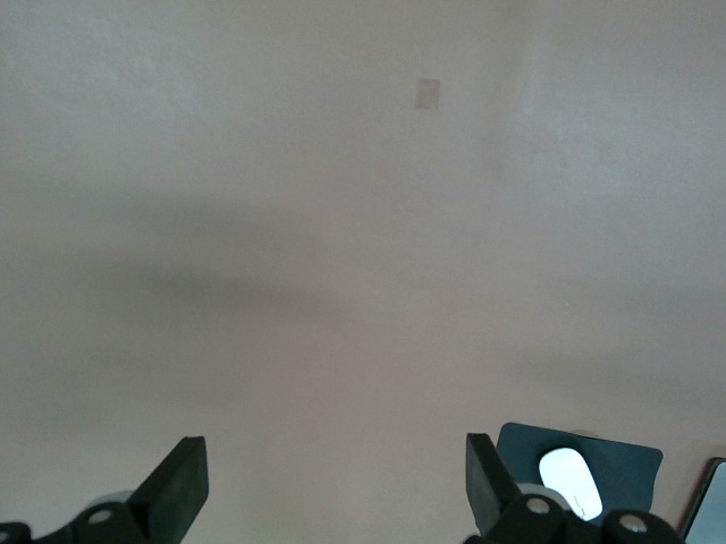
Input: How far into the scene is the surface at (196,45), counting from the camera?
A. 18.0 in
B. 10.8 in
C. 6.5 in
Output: A
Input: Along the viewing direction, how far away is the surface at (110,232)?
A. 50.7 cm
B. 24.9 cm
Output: A
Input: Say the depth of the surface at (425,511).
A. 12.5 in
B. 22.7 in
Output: B
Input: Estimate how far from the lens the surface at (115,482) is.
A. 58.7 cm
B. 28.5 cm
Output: A
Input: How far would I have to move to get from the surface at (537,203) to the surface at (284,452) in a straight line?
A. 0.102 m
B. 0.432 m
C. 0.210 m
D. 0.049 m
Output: B
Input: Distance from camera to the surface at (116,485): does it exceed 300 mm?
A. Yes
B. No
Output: A
